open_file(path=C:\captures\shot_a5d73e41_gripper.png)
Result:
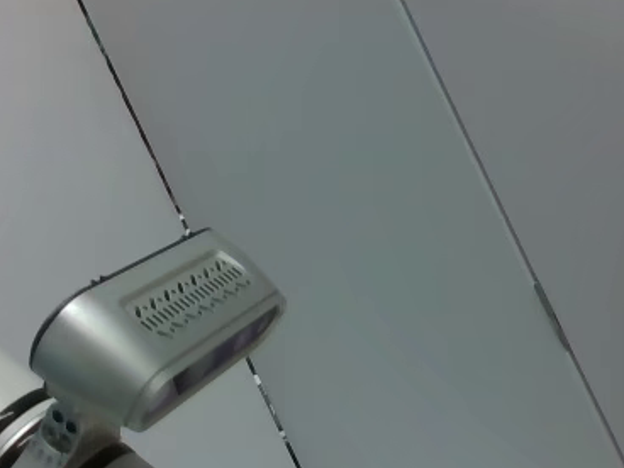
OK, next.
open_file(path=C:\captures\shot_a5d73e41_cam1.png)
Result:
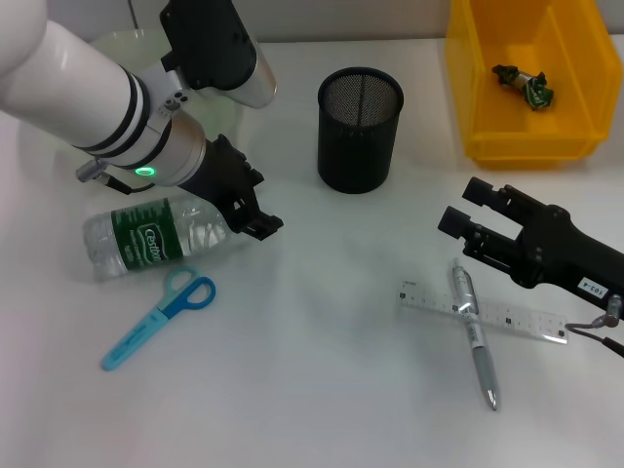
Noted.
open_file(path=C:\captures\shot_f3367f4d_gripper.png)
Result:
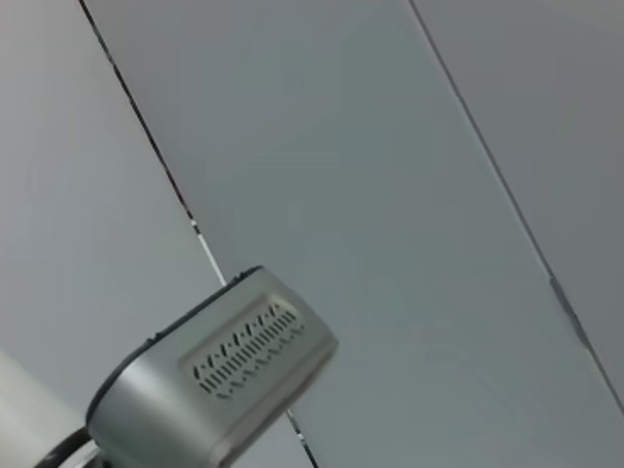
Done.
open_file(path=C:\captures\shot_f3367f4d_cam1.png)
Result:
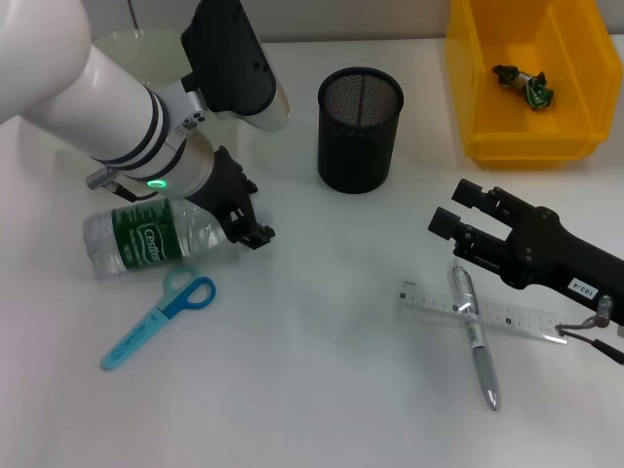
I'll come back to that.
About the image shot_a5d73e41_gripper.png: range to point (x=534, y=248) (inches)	25
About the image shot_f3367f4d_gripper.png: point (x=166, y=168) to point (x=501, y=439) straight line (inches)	17
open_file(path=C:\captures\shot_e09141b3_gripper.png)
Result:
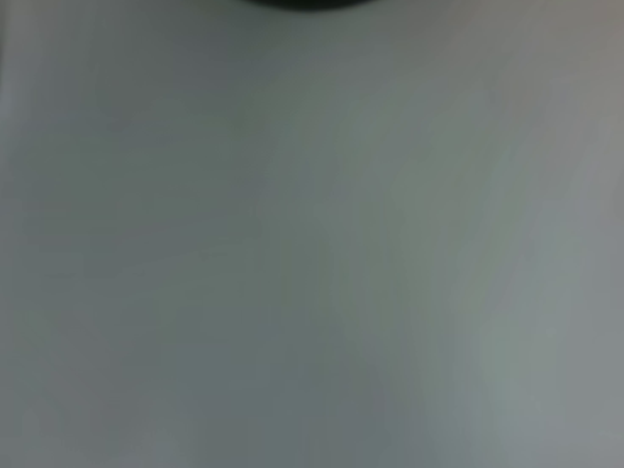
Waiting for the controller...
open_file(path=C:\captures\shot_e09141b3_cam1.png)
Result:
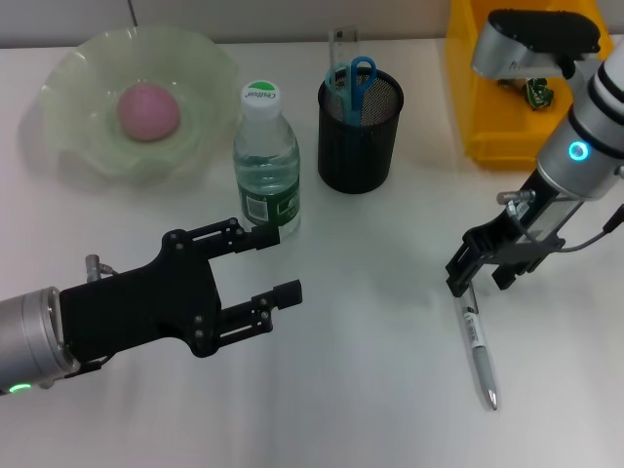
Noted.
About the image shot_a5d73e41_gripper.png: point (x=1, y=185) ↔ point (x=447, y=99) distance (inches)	18
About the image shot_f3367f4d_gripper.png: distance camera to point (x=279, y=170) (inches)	33
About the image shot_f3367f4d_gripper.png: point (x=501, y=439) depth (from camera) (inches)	29
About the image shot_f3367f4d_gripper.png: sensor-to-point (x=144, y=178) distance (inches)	39
